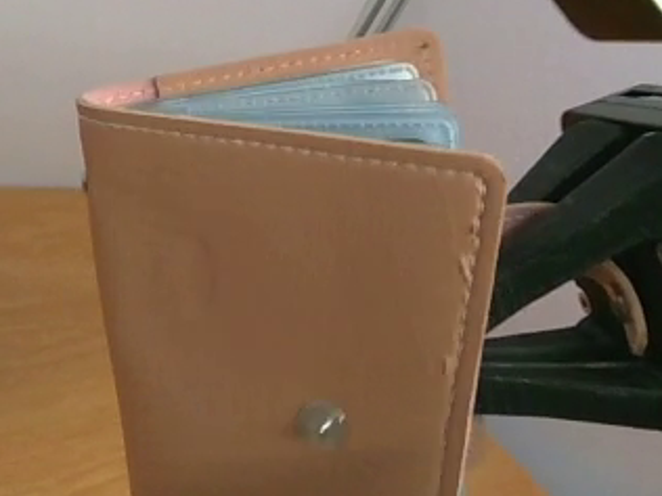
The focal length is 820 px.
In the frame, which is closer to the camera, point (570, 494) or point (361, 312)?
point (361, 312)

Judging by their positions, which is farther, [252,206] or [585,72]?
[585,72]

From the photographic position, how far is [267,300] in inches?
5.64

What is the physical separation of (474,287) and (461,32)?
0.792 m

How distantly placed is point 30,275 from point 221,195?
1.796 feet

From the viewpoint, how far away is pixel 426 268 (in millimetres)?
131

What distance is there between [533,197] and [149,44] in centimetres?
60.8

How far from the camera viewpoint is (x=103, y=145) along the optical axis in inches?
5.79

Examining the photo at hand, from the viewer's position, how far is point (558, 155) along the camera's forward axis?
0.200 metres

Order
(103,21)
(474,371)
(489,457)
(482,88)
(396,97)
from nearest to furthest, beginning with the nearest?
1. (474,371)
2. (396,97)
3. (103,21)
4. (489,457)
5. (482,88)

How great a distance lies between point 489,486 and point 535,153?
0.330 metres

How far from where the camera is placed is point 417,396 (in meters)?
0.138

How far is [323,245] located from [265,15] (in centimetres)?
71.6

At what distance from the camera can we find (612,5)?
0.176 metres

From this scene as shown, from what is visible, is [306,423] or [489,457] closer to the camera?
[306,423]

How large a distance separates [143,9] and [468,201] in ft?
2.092

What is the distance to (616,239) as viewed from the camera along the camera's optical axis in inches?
6.54

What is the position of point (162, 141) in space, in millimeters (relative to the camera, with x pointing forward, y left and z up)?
(142, 30, 19)

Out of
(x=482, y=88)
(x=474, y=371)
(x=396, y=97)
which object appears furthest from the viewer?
(x=482, y=88)

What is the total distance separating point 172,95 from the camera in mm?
159

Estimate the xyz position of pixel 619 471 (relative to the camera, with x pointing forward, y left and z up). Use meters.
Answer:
(0.794, -0.274, -0.214)

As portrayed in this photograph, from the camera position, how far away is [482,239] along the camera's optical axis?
0.417ft

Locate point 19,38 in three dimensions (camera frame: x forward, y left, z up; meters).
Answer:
(0.634, 0.246, 0.166)
